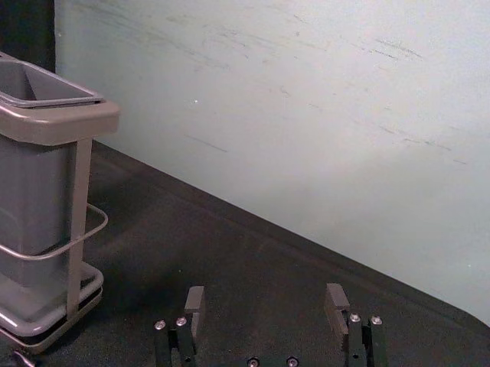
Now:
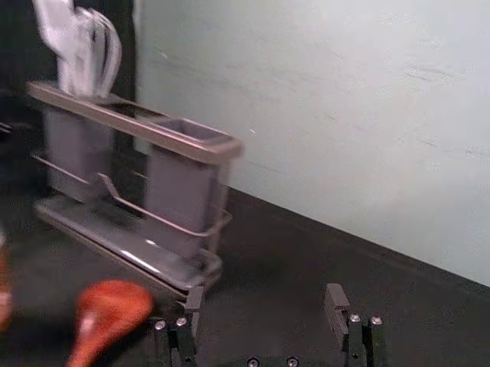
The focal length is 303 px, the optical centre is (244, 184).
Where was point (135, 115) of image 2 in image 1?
out of view
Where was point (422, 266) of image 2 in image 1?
[371, 275]
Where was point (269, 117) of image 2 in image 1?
[215, 86]
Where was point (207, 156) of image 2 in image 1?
[23, 129]
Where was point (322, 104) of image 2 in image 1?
[277, 75]
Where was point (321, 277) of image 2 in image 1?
[250, 296]
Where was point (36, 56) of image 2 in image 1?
out of view
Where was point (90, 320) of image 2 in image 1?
out of view
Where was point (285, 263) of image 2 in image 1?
[205, 276]
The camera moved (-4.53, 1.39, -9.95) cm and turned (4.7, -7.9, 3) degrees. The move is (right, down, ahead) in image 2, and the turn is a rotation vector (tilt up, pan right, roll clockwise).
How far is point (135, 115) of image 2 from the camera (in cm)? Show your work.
Same point in image 1: out of view, so can't triangulate
Depth by eye ≈ 31.5 cm
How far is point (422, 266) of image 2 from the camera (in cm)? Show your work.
Same point in image 1: (371, 275)
Lens distortion: small
Corrected for the turn = (371, 275) rotated by (-4.7, 7.9, -3) degrees = (434, 302)
Disparity in y = 302 − 266 = 36 px
Pixels from centre = 302 − 184 = 118 px
Depth = (focal length × move down − pixels from centre × move ahead) / disparity = (303 × 1.39 − 118 × (-9.95)) / 36 = (421.17 − (-1174.1)) / 36 = 1595.27 / 36 = 44.3 cm
